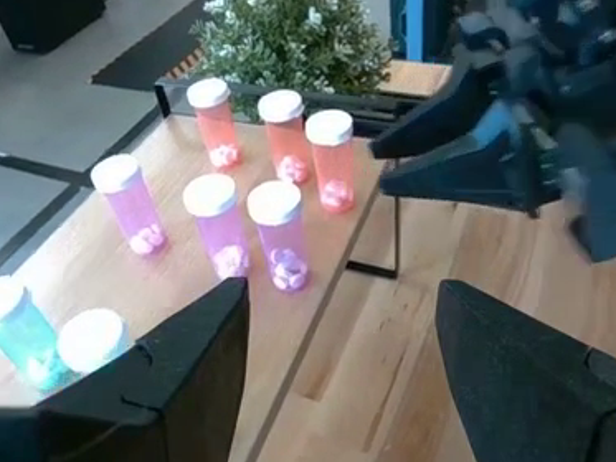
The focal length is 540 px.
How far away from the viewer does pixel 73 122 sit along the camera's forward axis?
7.787ft

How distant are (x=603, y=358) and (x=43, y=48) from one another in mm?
3451

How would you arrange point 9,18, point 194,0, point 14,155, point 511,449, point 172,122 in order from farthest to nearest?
1. point 194,0
2. point 9,18
3. point 14,155
4. point 172,122
5. point 511,449

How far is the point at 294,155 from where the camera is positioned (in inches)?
13.96

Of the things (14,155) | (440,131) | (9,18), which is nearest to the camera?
(440,131)

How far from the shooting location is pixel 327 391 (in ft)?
1.37

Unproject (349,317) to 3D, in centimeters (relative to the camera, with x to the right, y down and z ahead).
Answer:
(3.5, 7.4, 46.5)

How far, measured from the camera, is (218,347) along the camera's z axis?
0.258 ft

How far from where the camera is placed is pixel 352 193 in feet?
1.12

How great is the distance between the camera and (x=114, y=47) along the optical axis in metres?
2.92

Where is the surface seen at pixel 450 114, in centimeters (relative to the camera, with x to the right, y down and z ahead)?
(7.3, -6.0, 27.5)

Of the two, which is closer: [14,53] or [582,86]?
[582,86]

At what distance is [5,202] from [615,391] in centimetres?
228.3

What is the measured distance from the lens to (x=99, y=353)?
21.5 centimetres

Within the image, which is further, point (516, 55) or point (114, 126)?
point (114, 126)

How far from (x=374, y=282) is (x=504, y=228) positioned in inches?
5.51

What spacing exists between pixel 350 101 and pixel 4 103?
8.927ft

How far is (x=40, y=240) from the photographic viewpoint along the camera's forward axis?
6.004ft

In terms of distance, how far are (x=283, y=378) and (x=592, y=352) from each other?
0.20 metres

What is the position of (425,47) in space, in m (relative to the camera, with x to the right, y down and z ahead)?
(0.400, -0.630, 1.805)

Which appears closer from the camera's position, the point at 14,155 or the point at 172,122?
the point at 172,122

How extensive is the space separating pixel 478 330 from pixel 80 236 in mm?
327

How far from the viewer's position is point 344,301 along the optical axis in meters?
0.48
